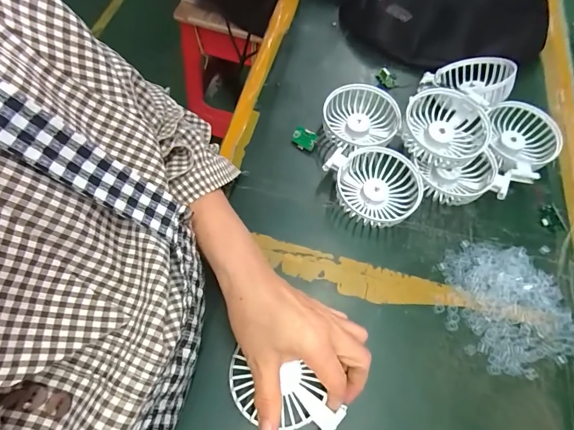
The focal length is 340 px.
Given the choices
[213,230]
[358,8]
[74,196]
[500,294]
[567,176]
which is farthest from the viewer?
[358,8]

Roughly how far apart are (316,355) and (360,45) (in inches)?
17.66

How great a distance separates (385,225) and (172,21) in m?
2.572

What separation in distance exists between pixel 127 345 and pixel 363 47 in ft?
1.623

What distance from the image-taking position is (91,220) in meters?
0.204

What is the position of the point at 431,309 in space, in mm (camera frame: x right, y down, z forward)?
(142, 93, 339)

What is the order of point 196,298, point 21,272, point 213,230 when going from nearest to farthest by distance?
point 21,272 < point 196,298 < point 213,230

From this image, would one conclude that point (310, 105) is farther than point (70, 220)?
Yes

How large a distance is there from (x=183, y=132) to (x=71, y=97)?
0.111 m

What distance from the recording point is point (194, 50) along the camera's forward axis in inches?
38.67

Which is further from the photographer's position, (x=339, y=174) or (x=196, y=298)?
(x=339, y=174)

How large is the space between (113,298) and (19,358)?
0.053 meters

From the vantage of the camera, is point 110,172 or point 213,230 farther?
point 213,230

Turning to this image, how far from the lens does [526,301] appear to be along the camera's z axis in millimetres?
334

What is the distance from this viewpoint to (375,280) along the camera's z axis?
351mm

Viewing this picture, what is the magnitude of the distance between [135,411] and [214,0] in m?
0.980

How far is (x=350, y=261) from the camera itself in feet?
1.177

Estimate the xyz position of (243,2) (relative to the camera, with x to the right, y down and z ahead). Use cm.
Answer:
(-10.4, -50.7, 82.4)

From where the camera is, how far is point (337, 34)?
525mm

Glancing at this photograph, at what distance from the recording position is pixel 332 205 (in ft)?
1.275

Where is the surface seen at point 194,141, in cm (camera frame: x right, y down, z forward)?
(-8.6, -6.8, 31.9)

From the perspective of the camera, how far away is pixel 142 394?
185mm

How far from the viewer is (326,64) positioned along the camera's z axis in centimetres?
51.1
